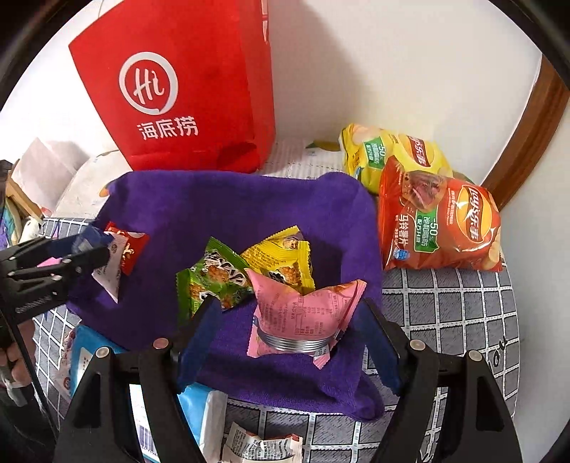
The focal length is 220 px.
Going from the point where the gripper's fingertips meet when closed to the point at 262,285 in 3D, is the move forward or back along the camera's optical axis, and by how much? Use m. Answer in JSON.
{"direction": "forward", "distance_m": 0.024}

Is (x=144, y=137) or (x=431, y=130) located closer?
(x=144, y=137)

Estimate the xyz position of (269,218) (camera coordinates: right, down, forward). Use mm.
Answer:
(-22, -26, 238)

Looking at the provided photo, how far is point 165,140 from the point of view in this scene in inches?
8.83

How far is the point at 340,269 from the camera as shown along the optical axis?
19.6cm

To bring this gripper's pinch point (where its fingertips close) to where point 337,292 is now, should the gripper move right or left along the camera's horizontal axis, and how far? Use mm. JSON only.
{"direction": "right", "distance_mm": 34}

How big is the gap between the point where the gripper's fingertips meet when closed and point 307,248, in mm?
39

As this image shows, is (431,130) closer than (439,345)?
No

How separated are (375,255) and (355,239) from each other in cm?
2.4

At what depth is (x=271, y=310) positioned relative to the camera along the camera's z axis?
0.143 m

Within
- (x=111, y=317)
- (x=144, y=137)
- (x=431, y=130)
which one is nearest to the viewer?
(x=111, y=317)

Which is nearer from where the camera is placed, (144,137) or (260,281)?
(260,281)

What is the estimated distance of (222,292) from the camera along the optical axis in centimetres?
16.5

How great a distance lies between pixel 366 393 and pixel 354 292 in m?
0.085

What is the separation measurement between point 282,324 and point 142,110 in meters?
0.272

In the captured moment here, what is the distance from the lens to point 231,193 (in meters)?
0.239

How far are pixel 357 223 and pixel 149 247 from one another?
23.5 cm

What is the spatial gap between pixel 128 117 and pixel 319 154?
27.9 centimetres

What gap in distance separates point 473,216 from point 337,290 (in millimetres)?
186

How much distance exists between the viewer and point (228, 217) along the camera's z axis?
241mm

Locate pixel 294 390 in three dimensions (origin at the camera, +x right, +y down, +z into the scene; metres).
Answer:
(0.004, 0.114, 0.141)

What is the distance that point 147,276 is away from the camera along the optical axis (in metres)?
0.207

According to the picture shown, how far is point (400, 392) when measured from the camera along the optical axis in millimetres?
55

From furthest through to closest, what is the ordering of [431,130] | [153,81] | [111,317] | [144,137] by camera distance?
[431,130]
[144,137]
[111,317]
[153,81]

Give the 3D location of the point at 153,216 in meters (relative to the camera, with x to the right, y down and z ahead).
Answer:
(-0.178, -0.034, 0.245)

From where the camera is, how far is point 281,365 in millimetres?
167

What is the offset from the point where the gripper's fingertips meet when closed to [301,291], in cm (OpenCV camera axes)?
(0.8, 0.1, 3.7)
